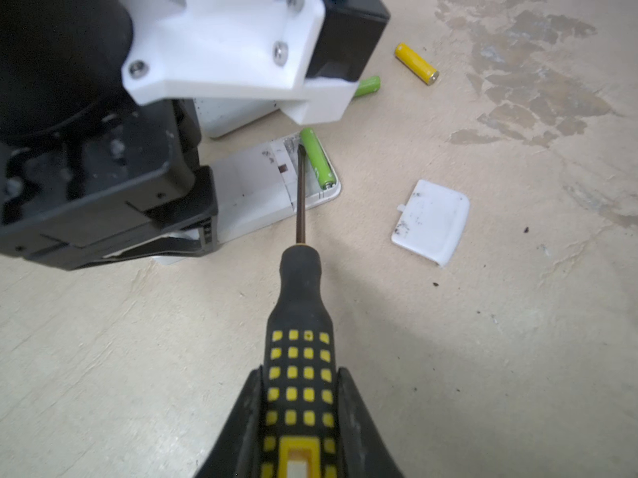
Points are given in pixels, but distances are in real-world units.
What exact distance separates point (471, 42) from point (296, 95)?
0.221m

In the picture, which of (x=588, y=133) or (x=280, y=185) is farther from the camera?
(x=588, y=133)

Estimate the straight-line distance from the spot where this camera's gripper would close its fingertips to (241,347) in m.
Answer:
0.066

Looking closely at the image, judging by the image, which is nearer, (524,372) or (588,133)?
(524,372)

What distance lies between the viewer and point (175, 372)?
0.475ft

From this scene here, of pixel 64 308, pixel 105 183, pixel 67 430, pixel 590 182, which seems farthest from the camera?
pixel 590 182

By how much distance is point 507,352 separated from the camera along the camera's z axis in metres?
0.149

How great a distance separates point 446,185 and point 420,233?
0.140ft

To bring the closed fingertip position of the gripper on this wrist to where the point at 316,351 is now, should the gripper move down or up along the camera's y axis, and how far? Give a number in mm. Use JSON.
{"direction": "up", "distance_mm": 18}

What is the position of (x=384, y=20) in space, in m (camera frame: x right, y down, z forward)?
(0.023, -0.073, 0.098)

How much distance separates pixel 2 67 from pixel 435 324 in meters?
0.186

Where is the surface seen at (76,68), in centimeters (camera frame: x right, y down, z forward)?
(-6.4, -4.2, 6.6)

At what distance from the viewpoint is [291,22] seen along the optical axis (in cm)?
9.0

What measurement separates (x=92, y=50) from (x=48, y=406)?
176 mm

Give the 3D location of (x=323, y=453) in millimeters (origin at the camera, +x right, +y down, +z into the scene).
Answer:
(1, 46, 62)

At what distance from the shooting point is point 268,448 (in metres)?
0.063

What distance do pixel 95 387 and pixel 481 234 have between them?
0.787ft

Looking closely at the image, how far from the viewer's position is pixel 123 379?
0.470ft

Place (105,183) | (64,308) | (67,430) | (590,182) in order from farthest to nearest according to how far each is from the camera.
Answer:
1. (590,182)
2. (64,308)
3. (67,430)
4. (105,183)

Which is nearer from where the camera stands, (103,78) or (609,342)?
(103,78)

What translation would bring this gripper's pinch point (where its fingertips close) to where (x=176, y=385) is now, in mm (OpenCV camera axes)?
(-70, 26, 48)

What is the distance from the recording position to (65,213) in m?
0.070

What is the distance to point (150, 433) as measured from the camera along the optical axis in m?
0.134

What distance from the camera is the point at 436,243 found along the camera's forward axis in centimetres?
16.6

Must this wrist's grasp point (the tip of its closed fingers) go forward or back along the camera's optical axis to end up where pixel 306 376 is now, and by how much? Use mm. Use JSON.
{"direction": "back", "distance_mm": 18}

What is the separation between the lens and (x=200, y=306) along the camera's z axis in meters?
0.158

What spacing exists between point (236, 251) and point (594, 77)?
294 mm
